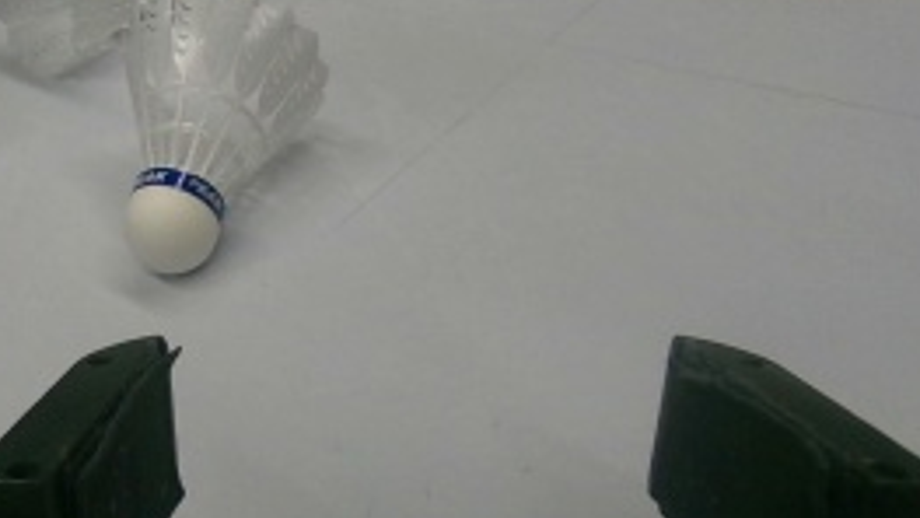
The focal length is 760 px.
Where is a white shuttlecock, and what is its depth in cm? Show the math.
Pixel: (225, 71)
Endpoints: (138, 124), (302, 124)
Size in the image = 302 - 138 = 164 px
Real size ≈ 4.8 cm
Depth = focal length * real size / size in the image = 760 * 4.8 / 164 = 22.2 cm
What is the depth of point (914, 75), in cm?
24.6
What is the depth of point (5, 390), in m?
0.19
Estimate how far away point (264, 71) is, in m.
0.21
